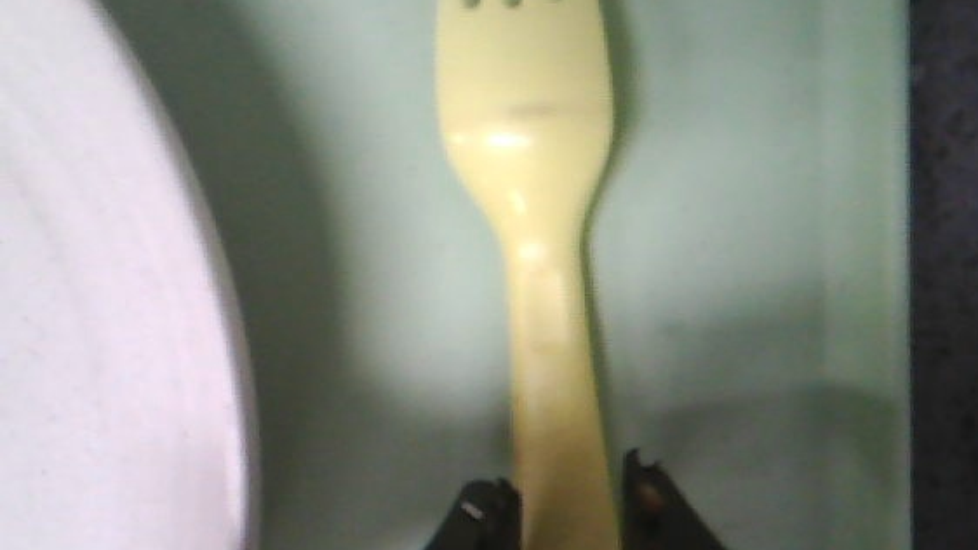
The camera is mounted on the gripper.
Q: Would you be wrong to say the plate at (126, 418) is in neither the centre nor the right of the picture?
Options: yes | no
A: no
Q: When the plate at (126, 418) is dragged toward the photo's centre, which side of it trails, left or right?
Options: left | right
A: left
